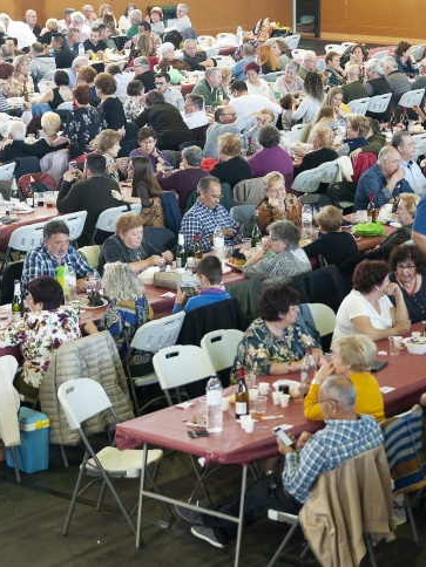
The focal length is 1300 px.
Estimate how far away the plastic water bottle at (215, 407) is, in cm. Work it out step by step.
Opposite edges: (214, 375), (215, 433)
Real size: about 30.7 cm
Apparent size = sqrt((215 - 214)^2 + (433 - 375)^2) = 58 px
Depth = focal length * real size / apparent size = 1300 * 30.7 / 58 = 688.1 cm
